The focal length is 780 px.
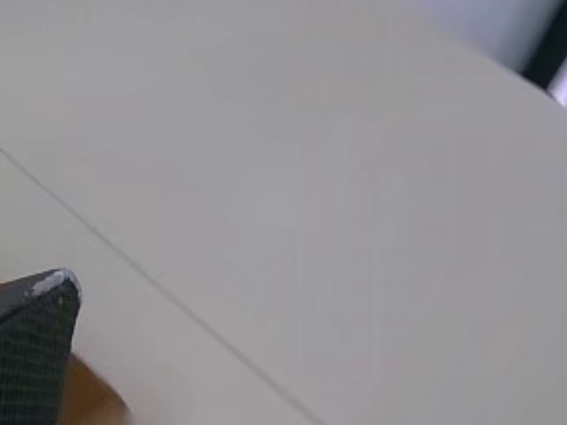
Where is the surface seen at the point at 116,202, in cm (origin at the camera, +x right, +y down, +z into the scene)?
(-8.4, -0.5, 39.2)

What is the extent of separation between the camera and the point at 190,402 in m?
0.316

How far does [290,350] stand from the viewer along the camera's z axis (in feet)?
1.160

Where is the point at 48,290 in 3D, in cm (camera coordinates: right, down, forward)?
(-2.8, 0.9, 9.2)

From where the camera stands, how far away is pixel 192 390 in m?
0.321

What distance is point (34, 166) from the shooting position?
39.3 centimetres

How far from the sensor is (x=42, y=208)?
37.3 cm

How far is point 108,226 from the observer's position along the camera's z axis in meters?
0.377

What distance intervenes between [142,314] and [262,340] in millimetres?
55

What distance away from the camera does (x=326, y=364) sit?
13.94 inches

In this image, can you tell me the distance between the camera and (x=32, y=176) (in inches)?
15.23

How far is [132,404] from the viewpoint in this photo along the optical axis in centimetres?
30.5

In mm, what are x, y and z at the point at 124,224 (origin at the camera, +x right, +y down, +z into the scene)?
(-78, 6, 382)

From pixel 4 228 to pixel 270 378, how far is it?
0.455 ft
